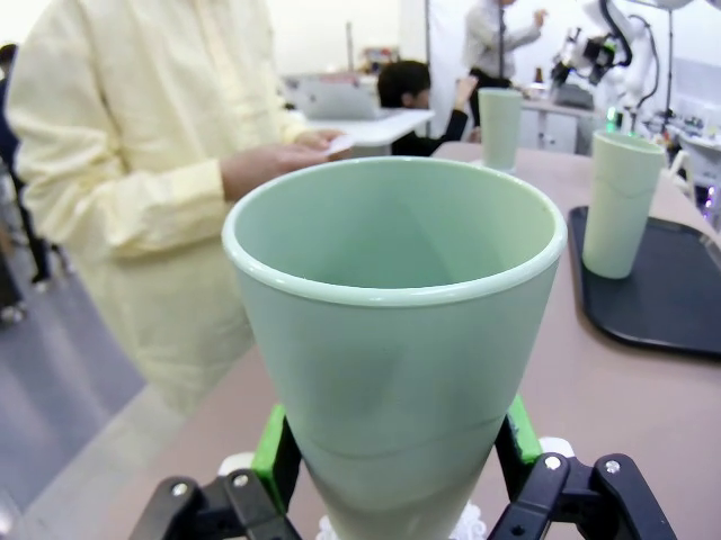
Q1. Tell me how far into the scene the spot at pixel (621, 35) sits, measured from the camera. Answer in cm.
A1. ~70.3 cm

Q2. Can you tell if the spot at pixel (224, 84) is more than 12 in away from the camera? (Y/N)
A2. Y

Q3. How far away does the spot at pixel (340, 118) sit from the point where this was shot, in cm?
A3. ~142.1 cm

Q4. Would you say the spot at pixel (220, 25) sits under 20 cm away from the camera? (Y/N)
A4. N

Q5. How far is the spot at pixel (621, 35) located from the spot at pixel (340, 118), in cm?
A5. ~99.2 cm

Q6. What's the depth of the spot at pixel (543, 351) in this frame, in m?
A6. ~0.333 m

